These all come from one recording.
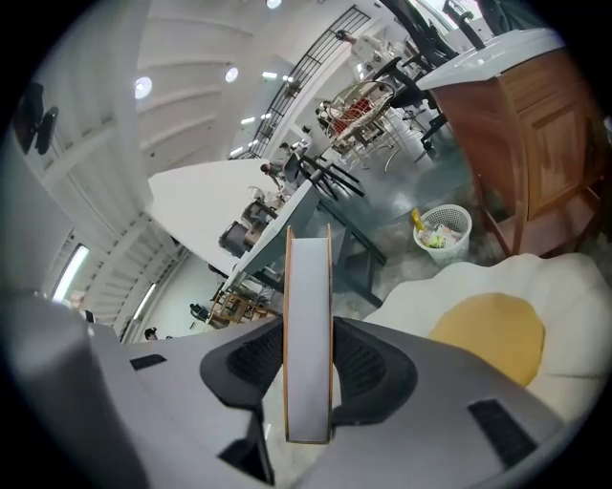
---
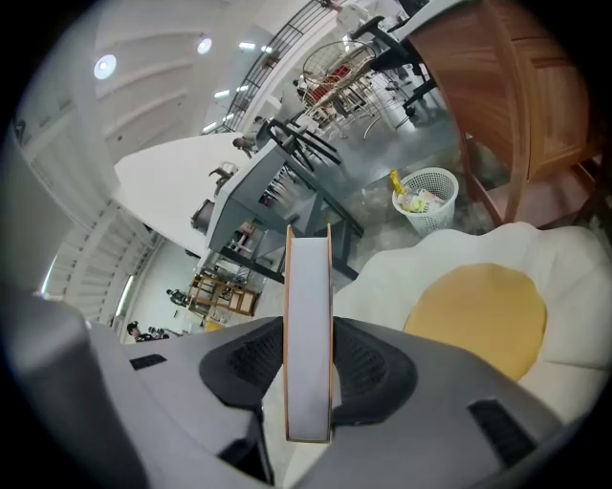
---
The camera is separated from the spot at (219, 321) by 274 centimeters.
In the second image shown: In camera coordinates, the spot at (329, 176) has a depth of 121 centimeters.
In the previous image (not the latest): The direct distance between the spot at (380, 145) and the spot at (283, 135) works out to 574 centimeters.
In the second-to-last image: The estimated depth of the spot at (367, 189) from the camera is 134 centimeters.
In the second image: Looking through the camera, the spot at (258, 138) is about 155 centimeters away.
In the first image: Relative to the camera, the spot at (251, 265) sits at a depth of 93 centimeters.
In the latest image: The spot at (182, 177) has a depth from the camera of 246 centimeters.
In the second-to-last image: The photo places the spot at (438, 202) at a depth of 60 centimeters.
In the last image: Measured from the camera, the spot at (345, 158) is 116 centimeters away.
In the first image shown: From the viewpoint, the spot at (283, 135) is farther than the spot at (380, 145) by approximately 380 centimeters.
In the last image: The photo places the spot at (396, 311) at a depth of 39 centimeters.
